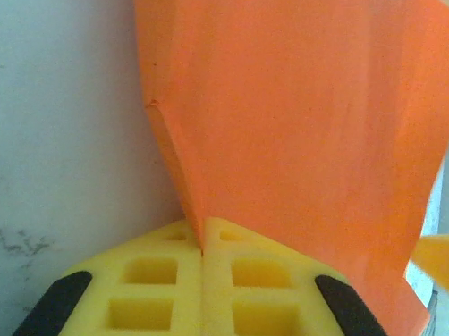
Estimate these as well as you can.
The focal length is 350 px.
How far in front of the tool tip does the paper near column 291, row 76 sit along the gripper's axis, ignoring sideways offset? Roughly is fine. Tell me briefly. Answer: About 5 cm.
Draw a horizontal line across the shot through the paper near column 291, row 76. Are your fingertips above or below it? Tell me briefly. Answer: The fingertips appear below the paper near column 291, row 76 in the shot.
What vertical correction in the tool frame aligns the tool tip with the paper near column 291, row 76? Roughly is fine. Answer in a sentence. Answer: Jog 3 cm up.
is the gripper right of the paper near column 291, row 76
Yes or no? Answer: no
